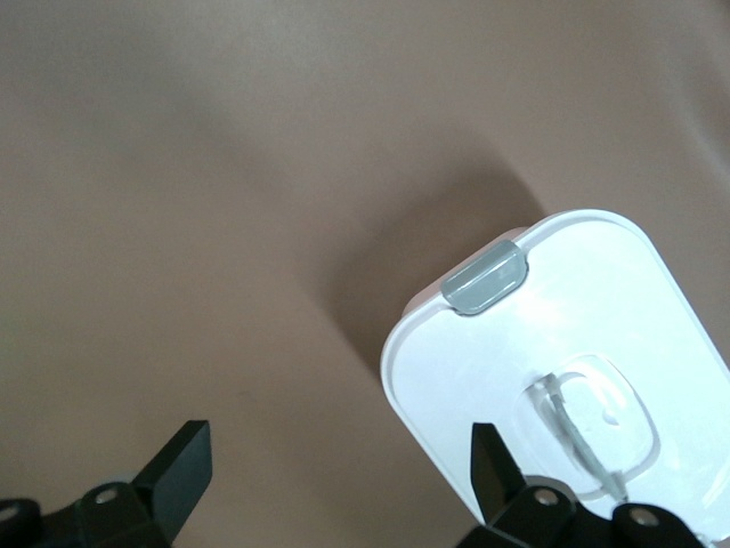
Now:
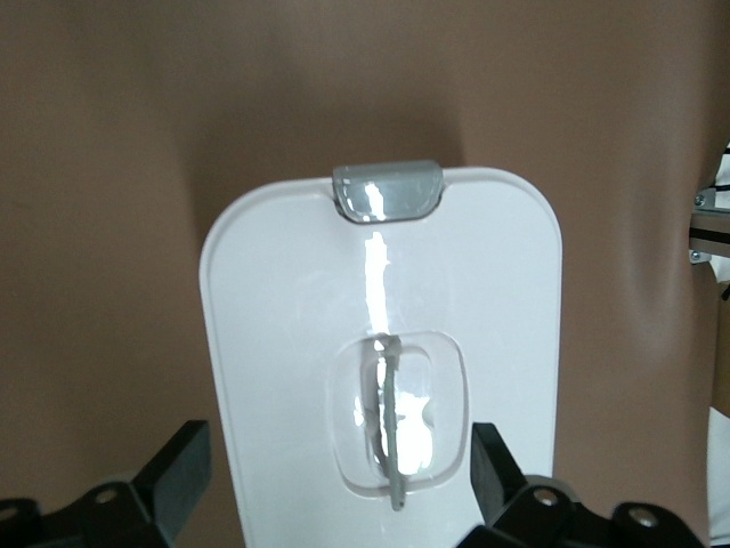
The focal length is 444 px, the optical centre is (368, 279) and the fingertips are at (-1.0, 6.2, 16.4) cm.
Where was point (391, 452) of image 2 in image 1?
[591, 459]
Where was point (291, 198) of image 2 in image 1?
[422, 324]
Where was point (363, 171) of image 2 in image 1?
[461, 277]
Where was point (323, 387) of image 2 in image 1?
[515, 435]
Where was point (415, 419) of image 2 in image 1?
[600, 425]
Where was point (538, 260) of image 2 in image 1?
[635, 263]
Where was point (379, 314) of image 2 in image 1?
[527, 367]
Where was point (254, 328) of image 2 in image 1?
[445, 419]
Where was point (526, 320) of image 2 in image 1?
[652, 311]
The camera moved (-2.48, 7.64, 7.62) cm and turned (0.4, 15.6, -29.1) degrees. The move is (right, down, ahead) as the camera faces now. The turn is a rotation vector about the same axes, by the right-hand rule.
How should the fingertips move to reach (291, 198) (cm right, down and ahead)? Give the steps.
Same point in image 1: (422, 324)
Lens distortion: small
Corrected for the turn = (422, 324) rotated by (-0.4, -15.6, 29.1) degrees = (275, 318)
Disparity in y = 318 − 198 = 120 px
Pixels from centre = 318 − 279 = 39 px
Depth = (focal length × move down − pixels from centre × move ahead) / disparity = (444 × 7.64 − 39 × 7.62) / 120 = (3392.16 − 297.18) / 120 = 3094.98 / 120 = 25.8 cm
Right of the camera = (x − centre x) × depth / focal length = (291 − 368) × 25.8 / 444 = -4.5 cm
Down from the camera = (y − centre y) × depth / focal length = (198 − 279) × 25.8 / 444 = -4.7 cm
From the fingertips = (right, down, depth) − fingertips = (-4.5, -4.7, 25.8) − (-1.0, 6.2, 16.4) = (-3.5, -10.9, 9.4) cm
Is that point where the fingertips would close? no
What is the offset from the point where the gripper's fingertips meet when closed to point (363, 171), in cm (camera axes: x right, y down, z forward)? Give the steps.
Same point in image 1: (461, 277)
Lens distortion: small
Corrected for the turn = (461, 277) rotated by (-0.4, -15.6, 29.1) degrees = (332, 295)
Disparity in y = 295 − 171 = 124 px
Pixels from centre = 295 − 279 = 16 px
Depth = (focal length × move down − pixels from centre × move ahead) / disparity = (444 × 7.64 − 16 × 7.62) / 124 = (3392.16 − 121.92) / 124 = 3270.24 / 124 = 26.4 cm
Right of the camera = (x − centre x) × depth / focal length = (363 − 368) × 26.4 / 444 = -0.3 cm
Down from the camera = (y − centre y) × depth / focal length = (171 − 279) × 26.4 / 444 = -6.4 cm
From the fingertips = (right, down, depth) − fingertips = (-0.3, -6.4, 26.4) − (-1.0, 6.2, 16.4) = (0.7, -12.6, 10.0) cm
Is that point where the fingertips would close? no
